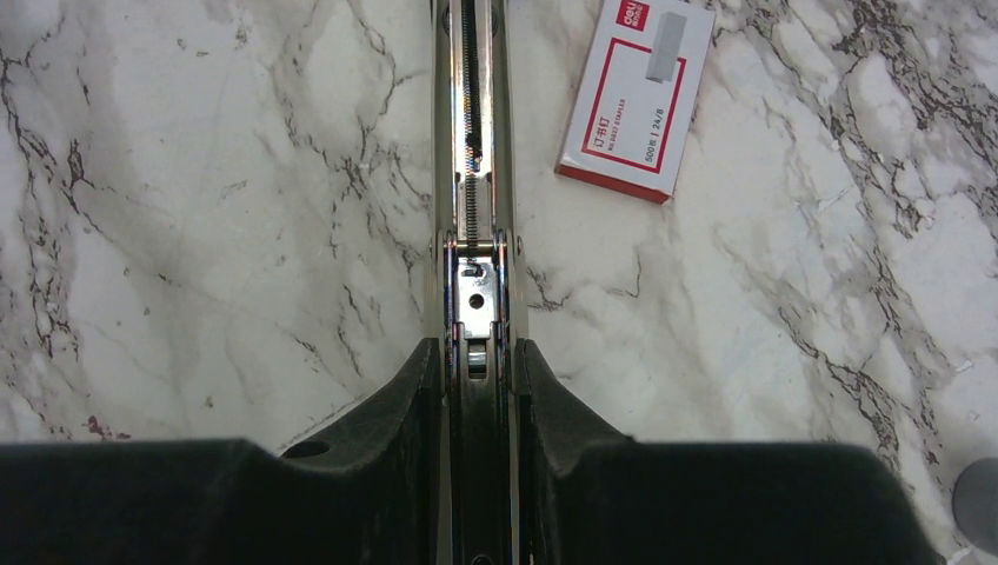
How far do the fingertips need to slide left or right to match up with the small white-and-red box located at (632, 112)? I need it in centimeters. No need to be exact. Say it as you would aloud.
Right five centimetres
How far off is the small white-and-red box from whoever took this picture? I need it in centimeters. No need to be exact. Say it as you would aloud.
Seventeen centimetres
